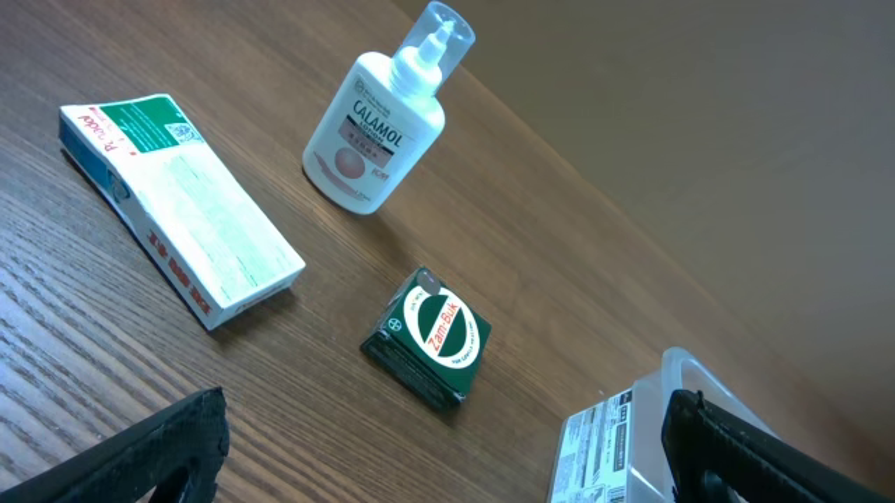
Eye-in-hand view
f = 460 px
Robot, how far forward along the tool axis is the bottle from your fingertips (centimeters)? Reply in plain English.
Ignoring sideways offset, the bottle is ahead of the fingertips along the gripper's axis by 19.4 centimeters.
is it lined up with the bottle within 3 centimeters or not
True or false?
false
